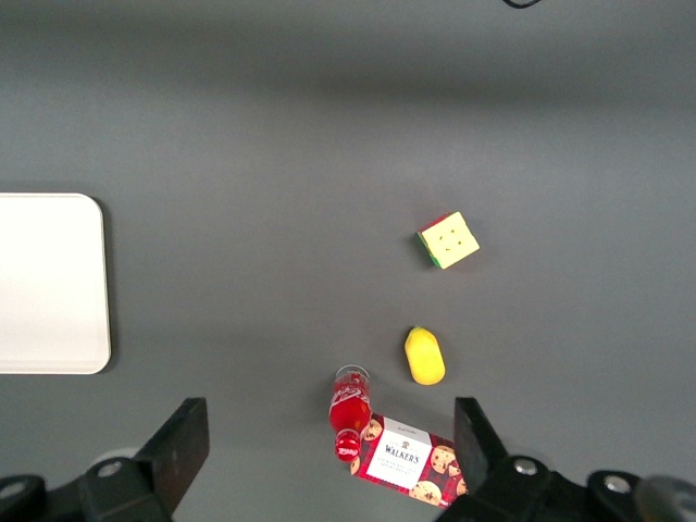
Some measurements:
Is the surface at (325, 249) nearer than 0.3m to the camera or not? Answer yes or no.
No
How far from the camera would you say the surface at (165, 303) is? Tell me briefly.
The surface at (165, 303) lies at roughly 0.616m from the camera.
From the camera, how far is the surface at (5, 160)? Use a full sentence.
The image puts the surface at (5, 160) at a depth of 0.596m.
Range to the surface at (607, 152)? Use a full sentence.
The distance between the lens and the surface at (607, 152) is 0.591m.
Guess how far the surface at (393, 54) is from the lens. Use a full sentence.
Relative to the camera, the surface at (393, 54) sits at a depth of 0.579m.
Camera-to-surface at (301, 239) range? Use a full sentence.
From where the picture was taken, the surface at (301, 239) is about 0.606m away.
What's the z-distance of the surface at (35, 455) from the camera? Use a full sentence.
Relative to the camera, the surface at (35, 455) sits at a depth of 0.642m.
